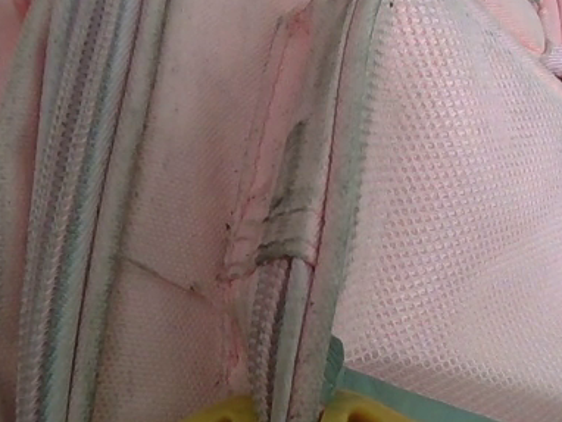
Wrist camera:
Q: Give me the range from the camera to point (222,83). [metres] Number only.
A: 0.113
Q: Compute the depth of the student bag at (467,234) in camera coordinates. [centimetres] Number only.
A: 11.7
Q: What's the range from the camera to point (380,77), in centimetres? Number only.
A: 9.7
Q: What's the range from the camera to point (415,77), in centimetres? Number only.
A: 10.2
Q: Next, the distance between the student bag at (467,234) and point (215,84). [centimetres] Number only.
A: 5.9
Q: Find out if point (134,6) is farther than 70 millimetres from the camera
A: Yes
